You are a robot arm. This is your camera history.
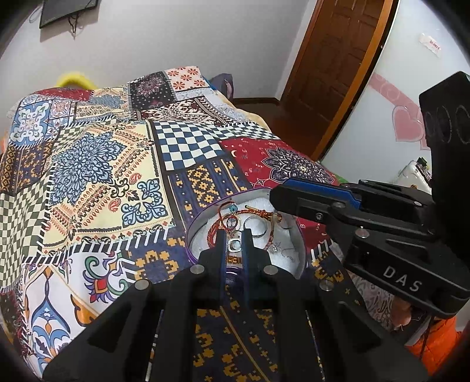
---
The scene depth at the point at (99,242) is 13.3 cm.
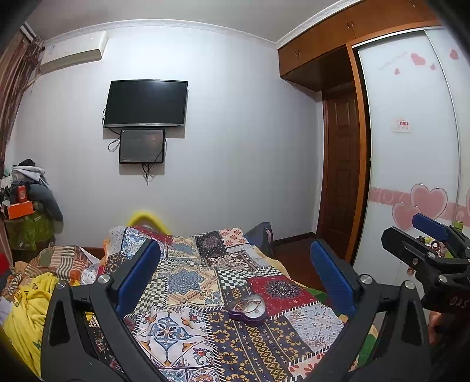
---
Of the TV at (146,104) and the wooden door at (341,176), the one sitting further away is the wooden door.
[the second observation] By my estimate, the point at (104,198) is 128.4 cm from the camera.
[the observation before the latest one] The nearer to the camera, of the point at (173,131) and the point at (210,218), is the point at (210,218).
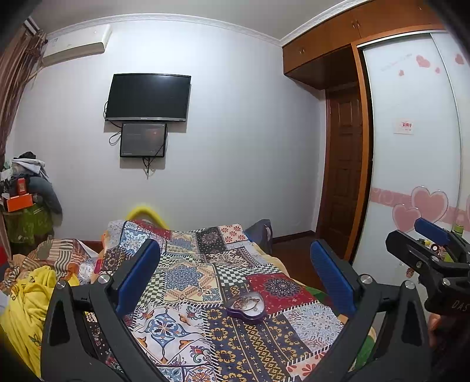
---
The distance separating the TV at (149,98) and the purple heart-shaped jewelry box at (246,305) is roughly 154.8 cm.
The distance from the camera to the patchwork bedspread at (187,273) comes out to 53.3 cm.
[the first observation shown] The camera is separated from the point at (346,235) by 6.7 cm.
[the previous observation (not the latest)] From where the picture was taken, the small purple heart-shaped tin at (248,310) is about 38.7 cm away.
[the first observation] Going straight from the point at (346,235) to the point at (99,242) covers 19.3 cm.
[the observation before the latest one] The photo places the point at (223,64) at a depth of 152.9 cm.
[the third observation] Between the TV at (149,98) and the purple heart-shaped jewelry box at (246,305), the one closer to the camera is the purple heart-shaped jewelry box.
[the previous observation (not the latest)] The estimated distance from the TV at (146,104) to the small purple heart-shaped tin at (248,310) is 155.8 cm.
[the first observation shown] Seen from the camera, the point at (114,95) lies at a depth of 44.1 cm.
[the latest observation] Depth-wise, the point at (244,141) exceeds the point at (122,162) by 40.8 cm.
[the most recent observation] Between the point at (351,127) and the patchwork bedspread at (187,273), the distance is 209.6 cm.
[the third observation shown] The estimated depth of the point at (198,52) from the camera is 137.2 cm.
